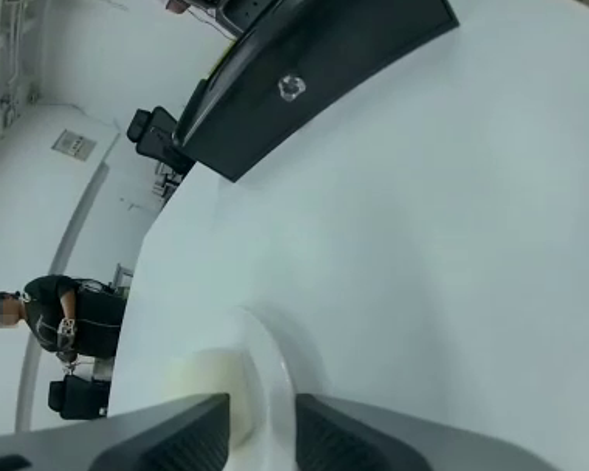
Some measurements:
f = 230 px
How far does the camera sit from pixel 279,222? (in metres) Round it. about 0.16 metres
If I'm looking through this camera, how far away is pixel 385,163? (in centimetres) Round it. about 12 centimetres
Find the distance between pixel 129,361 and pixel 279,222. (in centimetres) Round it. about 42 centimetres
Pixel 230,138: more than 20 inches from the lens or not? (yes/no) no
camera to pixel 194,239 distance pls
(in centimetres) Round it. about 27 centimetres
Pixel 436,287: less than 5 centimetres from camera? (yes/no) no
